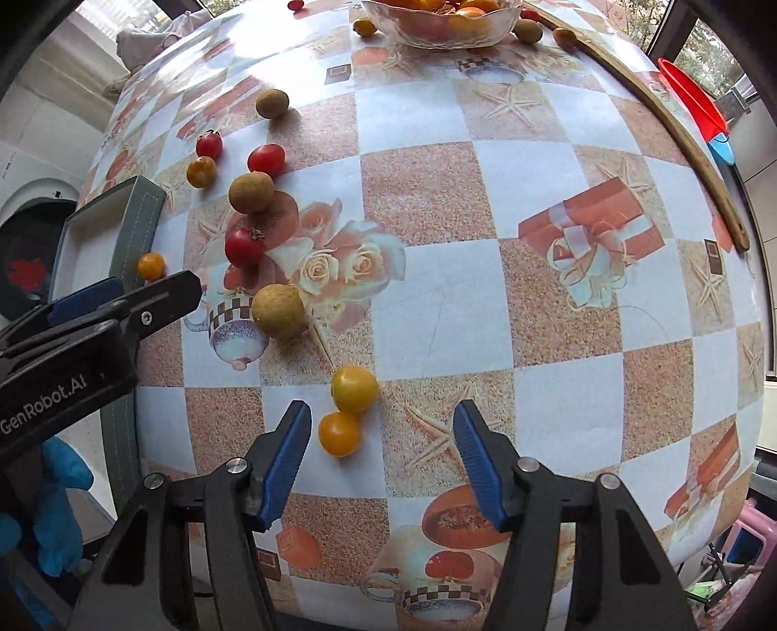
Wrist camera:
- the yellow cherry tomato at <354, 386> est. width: 2.1 cm
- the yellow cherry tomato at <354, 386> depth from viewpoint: 12.7 cm
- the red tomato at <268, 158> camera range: 14.5 cm
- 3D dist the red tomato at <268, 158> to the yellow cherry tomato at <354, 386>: 13.8 cm
